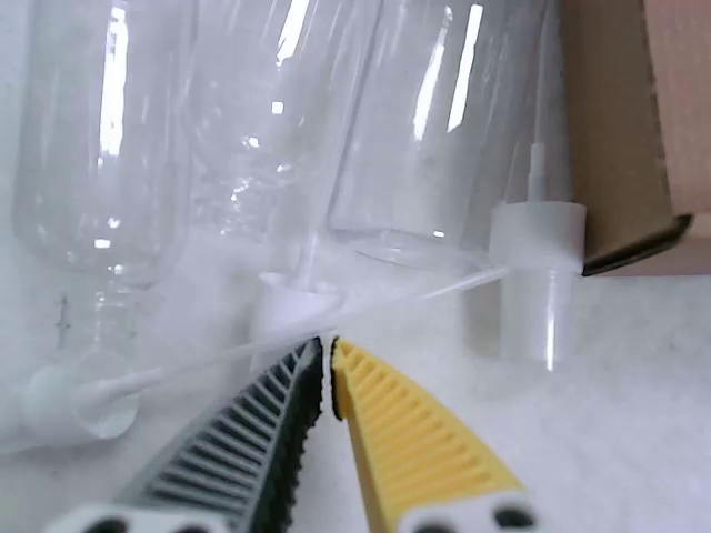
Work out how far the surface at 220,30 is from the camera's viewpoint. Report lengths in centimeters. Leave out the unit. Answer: 15.9
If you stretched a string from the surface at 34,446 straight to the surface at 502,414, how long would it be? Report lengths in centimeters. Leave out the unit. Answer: 13.1
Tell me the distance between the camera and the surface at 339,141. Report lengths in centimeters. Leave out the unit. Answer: 15.0
